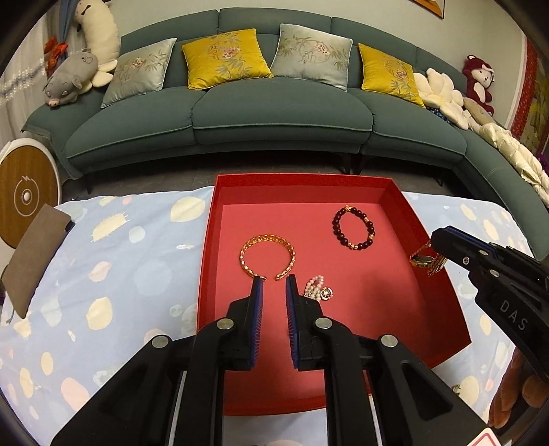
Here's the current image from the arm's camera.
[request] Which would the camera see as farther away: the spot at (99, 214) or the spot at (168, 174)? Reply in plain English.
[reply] The spot at (168, 174), by depth.
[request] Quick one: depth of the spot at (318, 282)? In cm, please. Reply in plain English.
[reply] Depth: 20.3 cm.
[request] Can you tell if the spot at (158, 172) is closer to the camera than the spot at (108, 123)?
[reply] No
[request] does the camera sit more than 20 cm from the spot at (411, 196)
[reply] Yes
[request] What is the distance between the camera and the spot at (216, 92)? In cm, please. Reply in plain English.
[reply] Looks like 71.9 cm.
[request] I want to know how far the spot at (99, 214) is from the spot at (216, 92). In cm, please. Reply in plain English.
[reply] Roughly 71.2 cm in a straight line.
